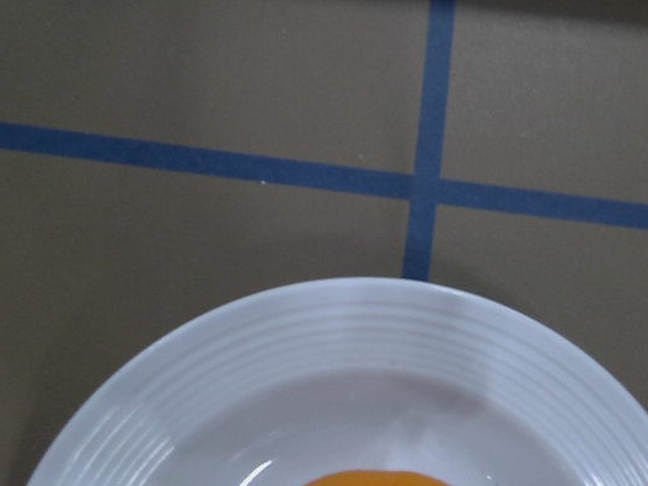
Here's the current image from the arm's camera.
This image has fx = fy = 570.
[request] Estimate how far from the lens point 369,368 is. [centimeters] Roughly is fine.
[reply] 18 cm.
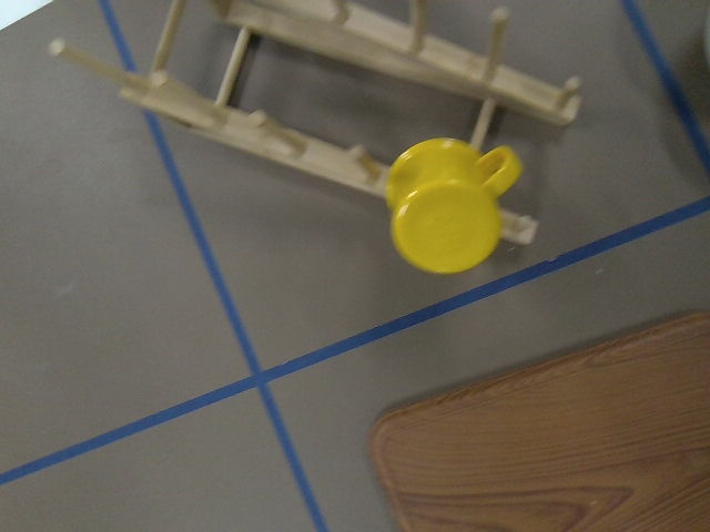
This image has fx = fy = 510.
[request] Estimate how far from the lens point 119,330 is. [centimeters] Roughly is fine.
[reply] 47 cm.
